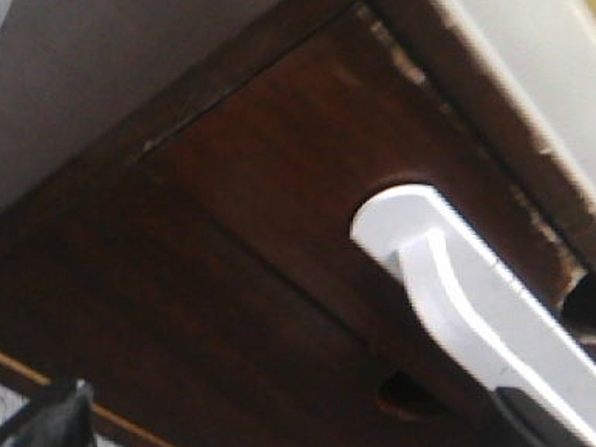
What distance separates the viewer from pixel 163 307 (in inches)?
10.27

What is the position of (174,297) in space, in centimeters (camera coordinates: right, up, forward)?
(-4.2, -2.5, 25.8)

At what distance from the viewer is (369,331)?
0.277 meters

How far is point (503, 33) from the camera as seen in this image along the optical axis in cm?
20.9

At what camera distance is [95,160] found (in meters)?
0.217

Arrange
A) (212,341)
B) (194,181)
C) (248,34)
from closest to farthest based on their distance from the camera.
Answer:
1. (248,34)
2. (194,181)
3. (212,341)

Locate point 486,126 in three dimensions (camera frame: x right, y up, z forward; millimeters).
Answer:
(54, 28, 220)

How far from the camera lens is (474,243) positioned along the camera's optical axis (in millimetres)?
244

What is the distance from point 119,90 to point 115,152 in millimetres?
21

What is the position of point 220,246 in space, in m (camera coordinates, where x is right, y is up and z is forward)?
(-0.025, -0.007, 0.243)

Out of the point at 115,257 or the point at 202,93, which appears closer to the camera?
the point at 202,93

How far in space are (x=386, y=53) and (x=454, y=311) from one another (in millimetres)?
78

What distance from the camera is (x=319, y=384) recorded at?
297mm

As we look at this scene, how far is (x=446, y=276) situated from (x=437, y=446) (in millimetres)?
134

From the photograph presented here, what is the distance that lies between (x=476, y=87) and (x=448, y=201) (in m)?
0.040

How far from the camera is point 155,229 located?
9.32 inches

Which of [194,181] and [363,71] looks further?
[194,181]

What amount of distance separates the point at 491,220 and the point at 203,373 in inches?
4.77

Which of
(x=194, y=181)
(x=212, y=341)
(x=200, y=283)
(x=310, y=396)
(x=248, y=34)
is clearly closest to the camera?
(x=248, y=34)

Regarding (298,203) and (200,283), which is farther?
(200,283)

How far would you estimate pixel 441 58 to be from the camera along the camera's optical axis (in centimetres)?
20.4

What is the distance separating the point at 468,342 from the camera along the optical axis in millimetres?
228

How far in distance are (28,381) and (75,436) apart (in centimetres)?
20.2
